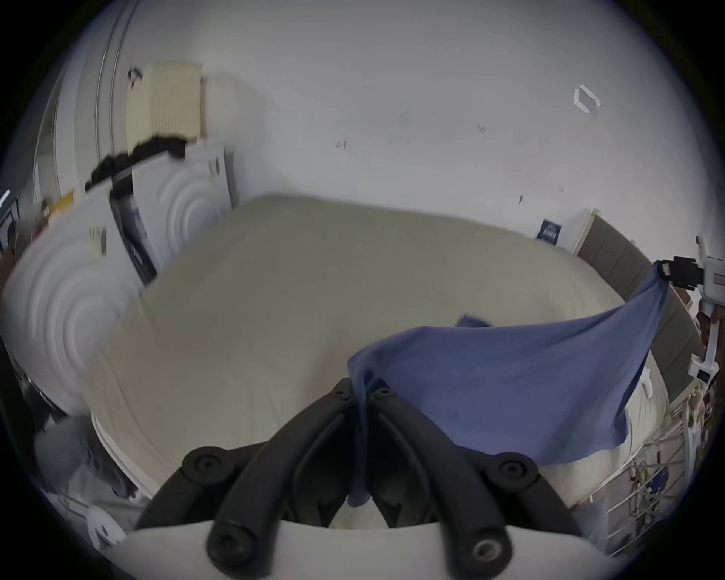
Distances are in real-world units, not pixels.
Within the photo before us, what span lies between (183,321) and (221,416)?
25.1 centimetres

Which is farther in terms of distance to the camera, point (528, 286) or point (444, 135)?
point (444, 135)

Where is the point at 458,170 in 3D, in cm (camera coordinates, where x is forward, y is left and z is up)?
(86.9, -46.3, 58.6)

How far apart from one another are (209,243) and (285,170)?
59.7 centimetres

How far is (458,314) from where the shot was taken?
457 mm

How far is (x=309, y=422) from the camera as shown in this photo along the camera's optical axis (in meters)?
0.070

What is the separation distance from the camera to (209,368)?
309 millimetres

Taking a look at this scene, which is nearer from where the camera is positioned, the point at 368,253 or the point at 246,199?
the point at 368,253

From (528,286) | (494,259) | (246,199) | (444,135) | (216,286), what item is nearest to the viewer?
(216,286)

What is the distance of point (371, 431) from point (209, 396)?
1.120 ft

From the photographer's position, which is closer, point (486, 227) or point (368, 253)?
point (368, 253)

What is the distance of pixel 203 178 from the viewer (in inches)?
27.33

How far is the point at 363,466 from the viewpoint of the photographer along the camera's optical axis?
8.4 centimetres

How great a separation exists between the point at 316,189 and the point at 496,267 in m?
0.901

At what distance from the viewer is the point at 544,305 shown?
50.6 cm

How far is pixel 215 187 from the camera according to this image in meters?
0.793

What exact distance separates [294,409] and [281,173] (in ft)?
3.590

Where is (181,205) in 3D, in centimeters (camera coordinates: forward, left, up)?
(61.1, 72.6, 34.3)

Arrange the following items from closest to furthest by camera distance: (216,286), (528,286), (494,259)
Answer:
(216,286)
(528,286)
(494,259)

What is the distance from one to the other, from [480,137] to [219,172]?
49.86 inches

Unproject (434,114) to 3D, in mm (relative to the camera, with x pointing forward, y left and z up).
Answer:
(714, -320, 795)

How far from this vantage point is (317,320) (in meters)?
0.418

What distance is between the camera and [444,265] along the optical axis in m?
0.602
